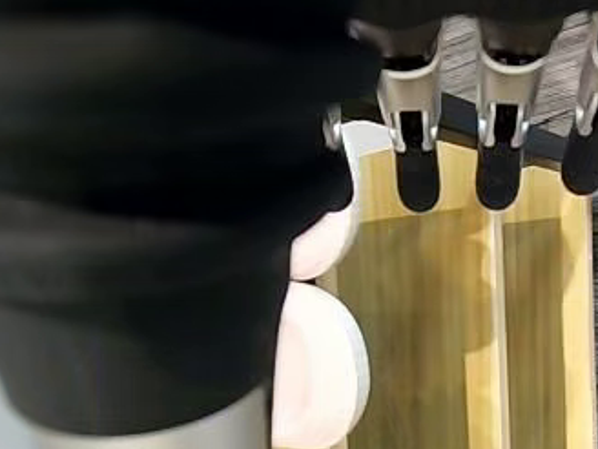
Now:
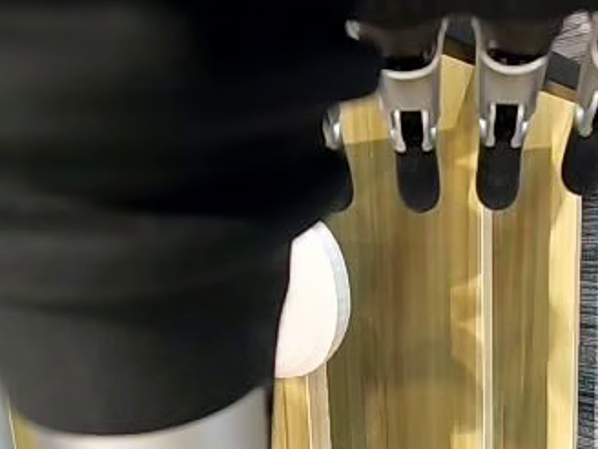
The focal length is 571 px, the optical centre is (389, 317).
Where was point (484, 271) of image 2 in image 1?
[497, 332]
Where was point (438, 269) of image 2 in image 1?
[453, 336]
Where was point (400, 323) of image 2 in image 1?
[417, 389]
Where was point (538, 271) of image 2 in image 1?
[552, 335]
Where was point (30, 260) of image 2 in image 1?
on the gripper
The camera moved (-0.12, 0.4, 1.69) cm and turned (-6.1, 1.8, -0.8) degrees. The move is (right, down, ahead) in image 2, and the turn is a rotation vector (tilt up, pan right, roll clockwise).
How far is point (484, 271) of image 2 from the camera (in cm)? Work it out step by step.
In image 1: (497, 332)
Lens distortion: small
Without the rotation = (497, 332) rotated by (6.1, -1.8, 0.8) degrees = (479, 273)
Shift in x = 479 - 484 = -5 px, too small to triangulate
Depth ≈ 43.0 cm
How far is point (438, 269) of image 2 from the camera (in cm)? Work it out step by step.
In image 1: (453, 336)
Lens distortion: small
Without the rotation = (453, 336) rotated by (6.1, -1.8, 0.8) degrees = (435, 276)
Shift in y = 276 - 269 = 7 px, too small to triangulate
Depth ≈ 44.5 cm
